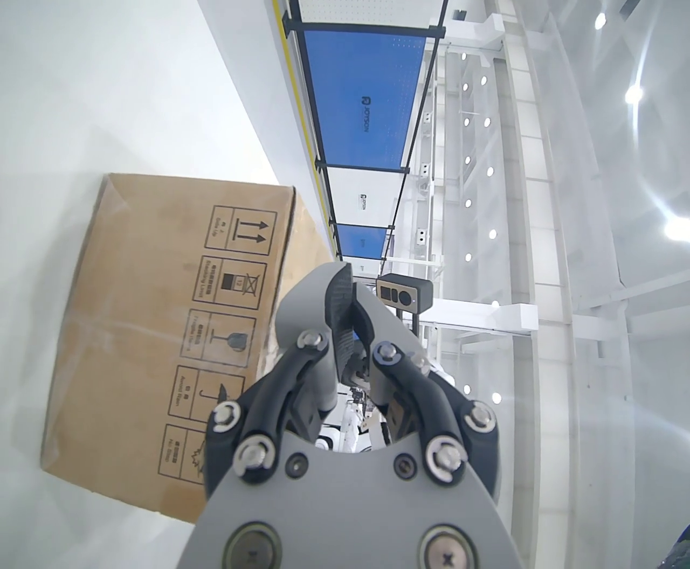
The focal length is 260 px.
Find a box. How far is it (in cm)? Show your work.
Location: (185, 269)
Edge pixels: (127, 503), (229, 182)
Span in pixels = √((229 - 127)² + (503 - 182)²) = 337 px
Real span ≈ 24.0 cm
Distance = focal length × real span / span in pixels = 260 × 24.0 / 337 = 18.5 cm
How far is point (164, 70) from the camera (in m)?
0.229
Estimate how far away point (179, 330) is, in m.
0.177
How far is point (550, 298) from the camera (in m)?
7.409
